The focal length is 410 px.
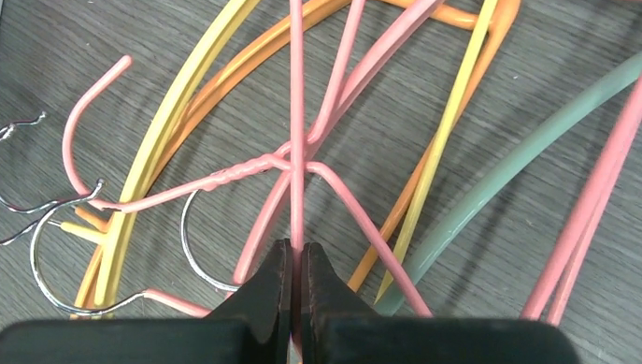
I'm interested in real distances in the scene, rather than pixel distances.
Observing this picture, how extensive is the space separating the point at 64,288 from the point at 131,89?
111mm

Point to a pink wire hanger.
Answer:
(294, 113)

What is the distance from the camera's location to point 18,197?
216mm

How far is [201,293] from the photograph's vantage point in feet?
0.605

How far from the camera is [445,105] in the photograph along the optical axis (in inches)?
6.36

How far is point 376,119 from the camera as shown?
168 millimetres

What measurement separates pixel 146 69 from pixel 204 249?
0.305 feet

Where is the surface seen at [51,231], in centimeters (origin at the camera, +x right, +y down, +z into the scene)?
(-14.5, 2.7, 20.9)

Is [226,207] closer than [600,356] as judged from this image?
No

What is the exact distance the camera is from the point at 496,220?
6.09 inches

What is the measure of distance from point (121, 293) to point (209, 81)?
0.113m

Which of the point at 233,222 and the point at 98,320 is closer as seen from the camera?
the point at 98,320

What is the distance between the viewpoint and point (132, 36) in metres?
0.201

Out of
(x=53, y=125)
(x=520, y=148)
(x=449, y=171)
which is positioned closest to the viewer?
(x=520, y=148)

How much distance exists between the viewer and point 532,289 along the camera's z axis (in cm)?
15.0

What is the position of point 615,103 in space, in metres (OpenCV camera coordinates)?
(0.104, -0.028, 0.147)

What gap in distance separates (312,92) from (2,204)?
0.189 meters

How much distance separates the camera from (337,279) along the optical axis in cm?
10.2
